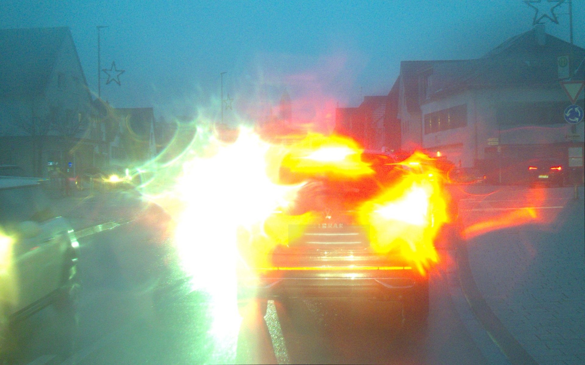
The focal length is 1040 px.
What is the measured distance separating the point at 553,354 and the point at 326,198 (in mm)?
2291

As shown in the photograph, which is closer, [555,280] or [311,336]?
[311,336]

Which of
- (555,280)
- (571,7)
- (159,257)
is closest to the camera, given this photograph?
(555,280)

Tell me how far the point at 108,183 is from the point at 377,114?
144 ft

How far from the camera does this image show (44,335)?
919 centimetres

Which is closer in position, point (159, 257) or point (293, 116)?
point (293, 116)

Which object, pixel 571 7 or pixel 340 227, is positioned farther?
pixel 571 7

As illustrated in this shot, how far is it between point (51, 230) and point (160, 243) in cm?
973

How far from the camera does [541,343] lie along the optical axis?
8729 mm

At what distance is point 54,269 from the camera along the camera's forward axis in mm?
9561

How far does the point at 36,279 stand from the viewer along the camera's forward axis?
9.04m

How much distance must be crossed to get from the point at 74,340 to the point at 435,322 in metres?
3.17

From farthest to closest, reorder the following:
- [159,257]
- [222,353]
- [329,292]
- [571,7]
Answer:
[571,7] > [159,257] > [329,292] > [222,353]

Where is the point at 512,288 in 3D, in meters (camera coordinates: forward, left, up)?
(12.14, -2.58, -1.27)

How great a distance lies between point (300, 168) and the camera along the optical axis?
9221 millimetres

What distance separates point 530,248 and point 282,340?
8.88 metres

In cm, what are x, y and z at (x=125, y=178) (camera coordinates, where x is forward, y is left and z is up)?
(6154, 974, 4)

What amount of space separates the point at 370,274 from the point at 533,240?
991 centimetres

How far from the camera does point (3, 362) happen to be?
8.24 metres

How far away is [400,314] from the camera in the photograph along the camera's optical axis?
892 centimetres

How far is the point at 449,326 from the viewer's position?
30.8ft

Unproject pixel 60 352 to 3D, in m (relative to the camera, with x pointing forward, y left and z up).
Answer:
(9.50, 2.09, -1.57)

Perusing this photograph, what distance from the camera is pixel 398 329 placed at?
9.17m
